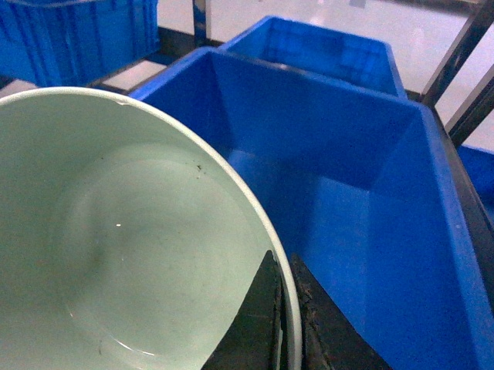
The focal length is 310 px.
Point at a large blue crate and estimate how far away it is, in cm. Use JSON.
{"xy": [359, 61], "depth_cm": 81.9}
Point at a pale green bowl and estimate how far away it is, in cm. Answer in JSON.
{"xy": [136, 239], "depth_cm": 12.2}
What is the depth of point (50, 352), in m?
0.116
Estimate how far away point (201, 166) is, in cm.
10.4
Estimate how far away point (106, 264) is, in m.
0.125
